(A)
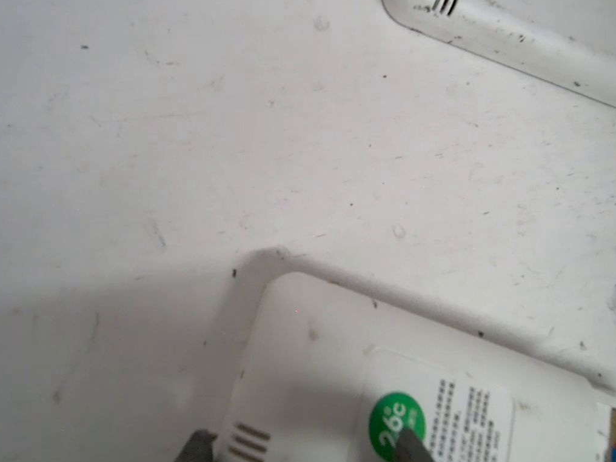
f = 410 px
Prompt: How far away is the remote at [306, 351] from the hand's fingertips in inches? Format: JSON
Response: {"estimate_in": 0.8}

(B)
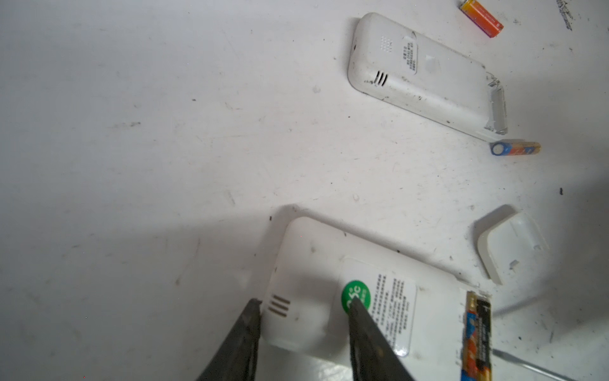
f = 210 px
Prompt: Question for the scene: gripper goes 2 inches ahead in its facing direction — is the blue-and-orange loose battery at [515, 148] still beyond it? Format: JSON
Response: {"estimate": true}

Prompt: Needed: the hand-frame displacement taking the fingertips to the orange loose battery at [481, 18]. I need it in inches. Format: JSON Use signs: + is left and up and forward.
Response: {"left_in": -6.6, "up_in": 5.0, "forward_in": 7.0}

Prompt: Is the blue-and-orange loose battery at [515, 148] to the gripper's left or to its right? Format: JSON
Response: {"estimate": "right"}

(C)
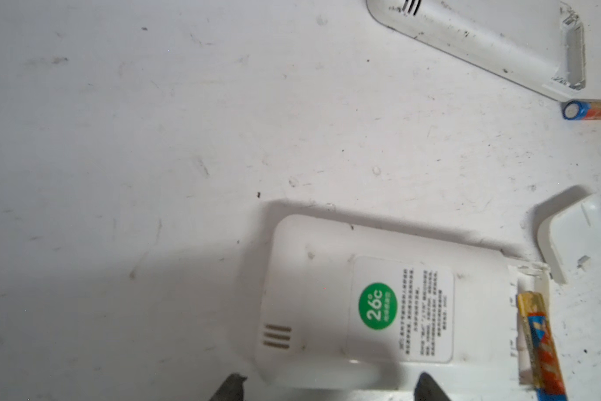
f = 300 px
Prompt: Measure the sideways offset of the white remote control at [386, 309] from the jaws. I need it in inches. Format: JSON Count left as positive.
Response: {"left_in": -0.9}

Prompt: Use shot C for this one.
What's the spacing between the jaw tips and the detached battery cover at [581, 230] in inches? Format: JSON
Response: {"estimate_in": 6.1}

